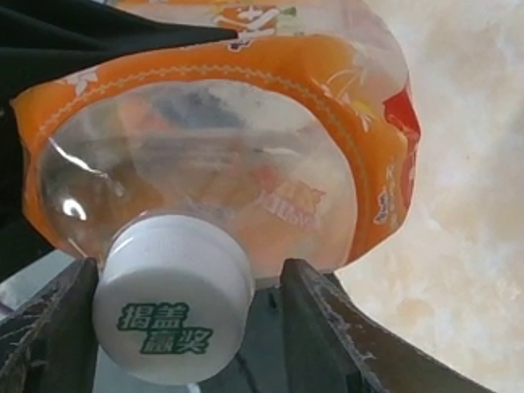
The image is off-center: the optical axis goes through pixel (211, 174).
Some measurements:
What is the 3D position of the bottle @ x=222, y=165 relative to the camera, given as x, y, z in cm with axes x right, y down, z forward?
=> 0.3, -0.2, 16.2
